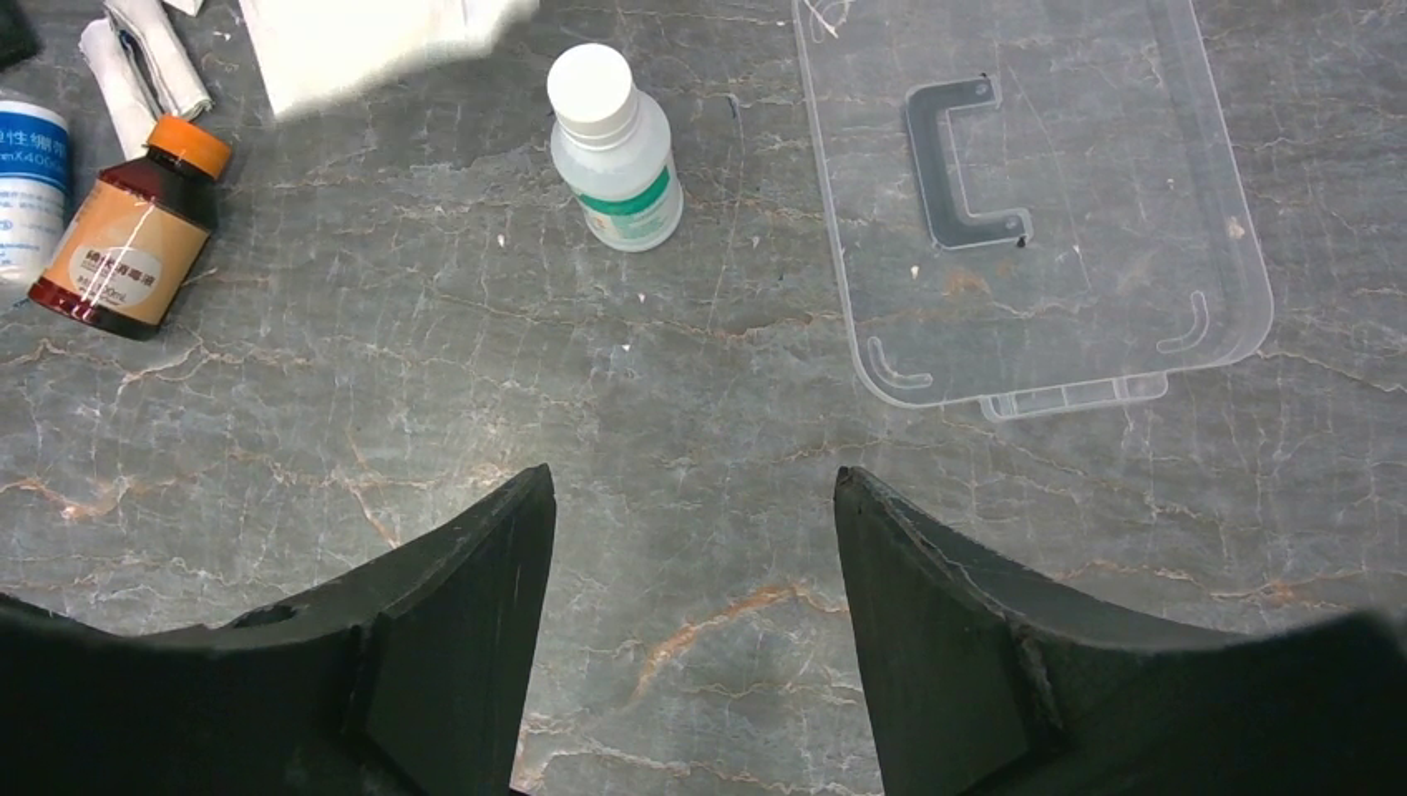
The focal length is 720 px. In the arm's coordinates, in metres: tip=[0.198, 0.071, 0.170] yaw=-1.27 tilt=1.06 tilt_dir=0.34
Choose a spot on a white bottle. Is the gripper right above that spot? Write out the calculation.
White bottle: at (613, 158)
Spot straight below the gripper: (719, 503)
Offset right in the picture ≈ -0.034 m
Offset up in the picture ≈ 0.119 m
Picture right, in the arm's axes = (cos(yaw), sin(yaw)) = (cos(-1.27), sin(-1.27)) = (0.296, -0.955)
Picture up, in the arm's axes = (-sin(yaw), cos(yaw)) = (0.955, 0.296)
Move = offset right × picture right + offset up × picture up = -0.034 × (0.296, -0.955) + 0.119 × (0.955, 0.296) = (0.104, 0.068) m
Target = tip + move = (0.198, 0.071) + (0.104, 0.068) = (0.302, 0.139) m
Distance to move = √(0.104² + 0.068²) = 0.124 m
Lined up (within 0.02 m)? 0.124 ≥ 0.02, so no
